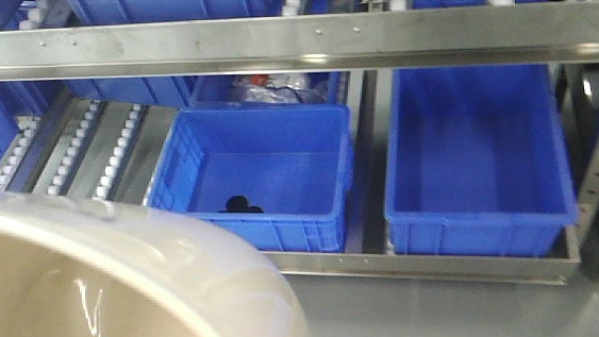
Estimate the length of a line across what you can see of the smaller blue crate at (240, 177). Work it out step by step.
Real size: about 43.4 cm
Edge pixels: (157, 177), (346, 178)
Size in the image = sqrt((346 - 157)^2 + (178 - 177)^2) = 189 px
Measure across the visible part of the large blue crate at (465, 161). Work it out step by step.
Real size: about 33.6 cm
Edge pixels: (388, 161), (566, 161)
Size in the image = 566 - 388 = 178 px
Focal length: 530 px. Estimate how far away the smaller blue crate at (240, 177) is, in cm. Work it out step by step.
Distance = focal length * real size / size in the image = 530 * 43.4 / 189 = 121.7 cm
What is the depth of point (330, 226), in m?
1.09
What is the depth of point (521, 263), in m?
1.11
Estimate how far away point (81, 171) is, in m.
1.46
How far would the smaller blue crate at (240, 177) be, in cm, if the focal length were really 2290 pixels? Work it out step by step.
Distance = focal length * real size / size in the image = 2290 * 43.4 / 189 = 525.9 cm
